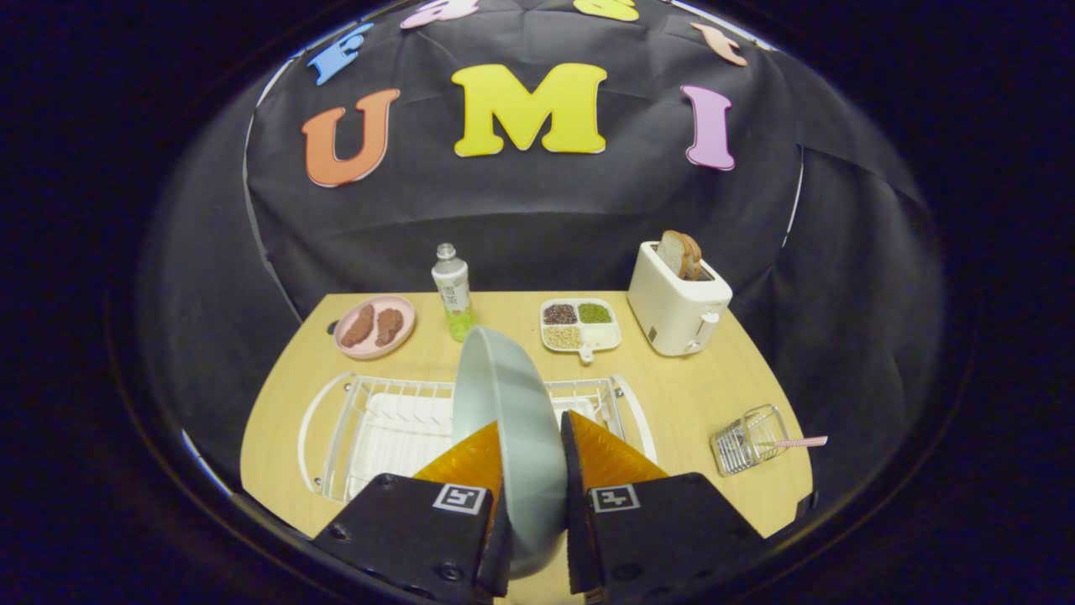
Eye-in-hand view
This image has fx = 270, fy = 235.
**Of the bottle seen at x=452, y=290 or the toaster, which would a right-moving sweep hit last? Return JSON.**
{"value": "the toaster"}

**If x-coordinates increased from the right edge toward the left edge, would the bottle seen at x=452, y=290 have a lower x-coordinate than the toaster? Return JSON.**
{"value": "no"}

